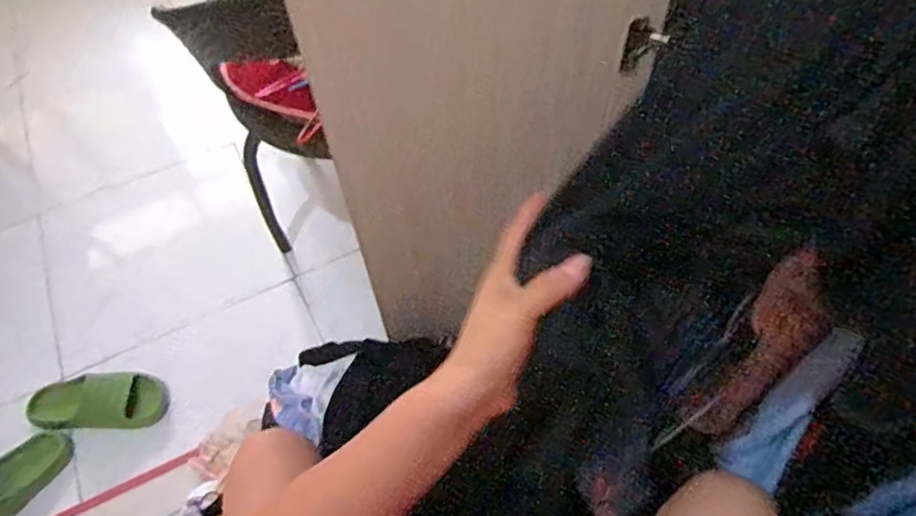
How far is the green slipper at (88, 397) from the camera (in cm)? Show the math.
Edges: (27, 401), (169, 399)
Physical size across the line of sight ≈ 26.9 cm
Apparent size = sqrt((169 - 27)^2 + (401 - 399)^2) = 142 px
Focal length ≈ 590 px
Distance = focal length * physical size / apparent size = 590 * 26.9 / 142 = 111.8 cm
